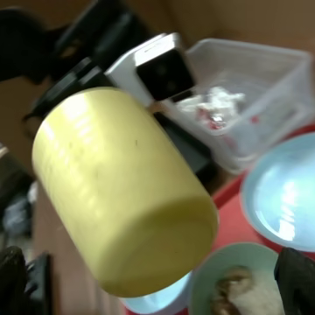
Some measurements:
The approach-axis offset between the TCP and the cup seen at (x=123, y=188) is 1.7 cm.
